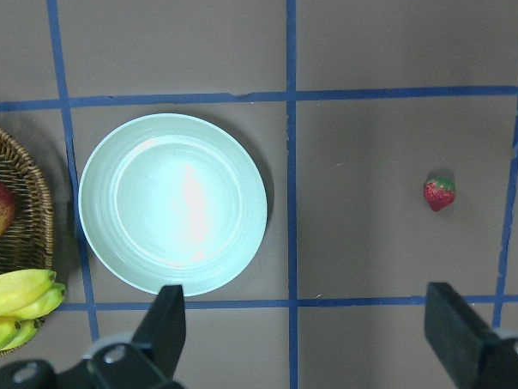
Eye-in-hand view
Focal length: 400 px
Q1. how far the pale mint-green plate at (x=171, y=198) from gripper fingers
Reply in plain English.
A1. Around 305 mm to the pale mint-green plate at (x=171, y=198).

